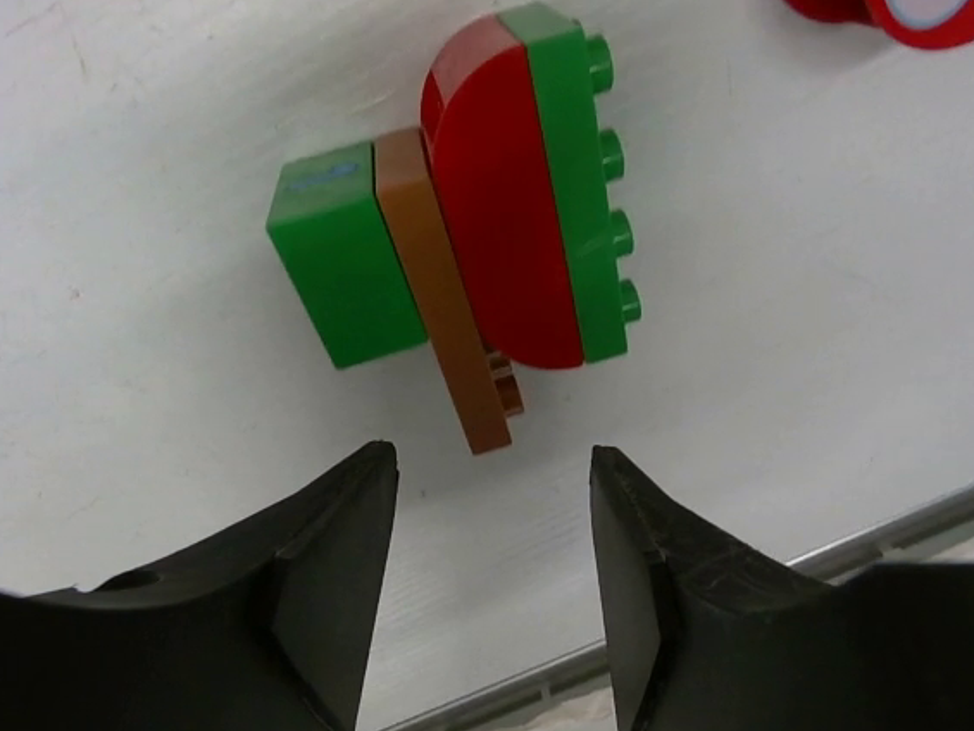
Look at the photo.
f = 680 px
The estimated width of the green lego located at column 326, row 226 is 0.7 inches.
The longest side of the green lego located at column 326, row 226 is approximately 1.6 inches.
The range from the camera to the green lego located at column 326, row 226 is 4.5 inches.
